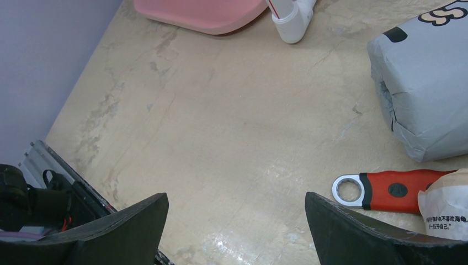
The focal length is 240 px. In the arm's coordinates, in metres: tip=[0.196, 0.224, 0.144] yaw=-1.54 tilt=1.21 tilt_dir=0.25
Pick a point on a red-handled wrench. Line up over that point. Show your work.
Red-handled wrench: pixel (391, 187)
Spot straight below the gripper: (298, 214)
Gap right in the image ≈ 0.090 m
Gap up in the image ≈ 0.015 m
Image right, in the arm's axes = (cos(yaw), sin(yaw)) = (cos(-1.54), sin(-1.54)) = (0.031, -1.000)
Image up, in the arm's axes = (-sin(yaw), cos(yaw)) = (1.000, 0.031)
Move = gap right * image right + gap up * image up = 0.090 * (0.031, -1.000) + 0.015 * (1.000, 0.031) = (0.018, -0.090) m
New position = tip + move = (0.196, 0.224) + (0.018, -0.090) = (0.214, 0.134) m
Length of the move = sqrt(0.018^2 + (-0.090)^2) = 0.092 m
Lined up before moving (within 0.02 m)? 0.092 >= 0.02, so no
